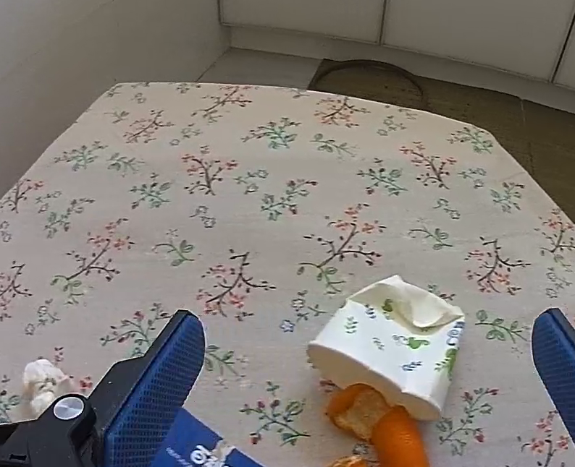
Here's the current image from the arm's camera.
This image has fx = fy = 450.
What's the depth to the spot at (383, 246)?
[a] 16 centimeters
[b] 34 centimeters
[b] 34 centimeters
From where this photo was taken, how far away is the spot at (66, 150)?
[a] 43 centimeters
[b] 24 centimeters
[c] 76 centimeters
[a] 43 centimeters
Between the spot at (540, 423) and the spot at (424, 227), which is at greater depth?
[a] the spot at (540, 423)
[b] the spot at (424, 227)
[b] the spot at (424, 227)
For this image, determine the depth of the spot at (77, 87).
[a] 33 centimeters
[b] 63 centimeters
[b] 63 centimeters
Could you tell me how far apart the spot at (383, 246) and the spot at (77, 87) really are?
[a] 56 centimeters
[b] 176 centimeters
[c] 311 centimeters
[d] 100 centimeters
[a] 56 centimeters
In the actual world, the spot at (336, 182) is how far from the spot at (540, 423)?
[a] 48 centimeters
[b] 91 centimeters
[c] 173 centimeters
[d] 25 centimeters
[d] 25 centimeters
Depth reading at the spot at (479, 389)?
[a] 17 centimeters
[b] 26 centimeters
[b] 26 centimeters
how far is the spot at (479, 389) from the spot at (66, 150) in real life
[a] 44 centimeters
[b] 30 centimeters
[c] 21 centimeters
[a] 44 centimeters
